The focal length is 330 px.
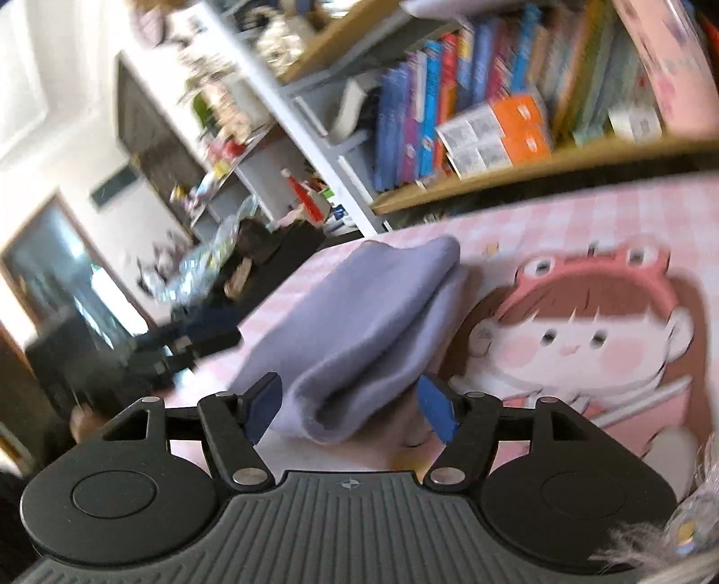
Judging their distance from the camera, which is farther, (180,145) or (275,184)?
(180,145)

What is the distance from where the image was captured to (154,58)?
106.1 centimetres

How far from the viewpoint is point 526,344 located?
0.21 meters

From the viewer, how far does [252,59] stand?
45.9cm

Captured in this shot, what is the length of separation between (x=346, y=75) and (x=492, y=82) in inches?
14.58

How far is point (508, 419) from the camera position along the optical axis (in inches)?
3.26

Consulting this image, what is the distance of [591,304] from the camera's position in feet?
0.63

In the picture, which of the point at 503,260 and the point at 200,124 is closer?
the point at 503,260

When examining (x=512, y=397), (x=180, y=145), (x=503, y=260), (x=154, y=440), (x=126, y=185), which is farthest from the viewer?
(x=126, y=185)

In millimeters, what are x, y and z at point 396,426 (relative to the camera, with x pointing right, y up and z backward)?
(33, -86, -215)

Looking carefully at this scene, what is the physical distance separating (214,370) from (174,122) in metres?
1.48

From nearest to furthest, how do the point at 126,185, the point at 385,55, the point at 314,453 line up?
1. the point at 314,453
2. the point at 385,55
3. the point at 126,185

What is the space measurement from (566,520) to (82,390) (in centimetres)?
29.8

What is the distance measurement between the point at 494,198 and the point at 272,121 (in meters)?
0.47

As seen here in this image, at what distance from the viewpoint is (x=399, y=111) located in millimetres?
482

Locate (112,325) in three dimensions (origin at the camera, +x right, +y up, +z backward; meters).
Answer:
(-2.067, -0.236, -2.427)

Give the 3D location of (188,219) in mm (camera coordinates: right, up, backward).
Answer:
(-1232, 621, -2349)

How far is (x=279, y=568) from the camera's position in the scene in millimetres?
33

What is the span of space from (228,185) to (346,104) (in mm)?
782

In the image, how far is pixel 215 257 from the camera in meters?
0.76

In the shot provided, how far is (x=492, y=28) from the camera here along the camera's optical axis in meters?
0.29

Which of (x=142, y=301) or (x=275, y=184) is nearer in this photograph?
(x=275, y=184)

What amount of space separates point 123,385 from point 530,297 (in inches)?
12.49
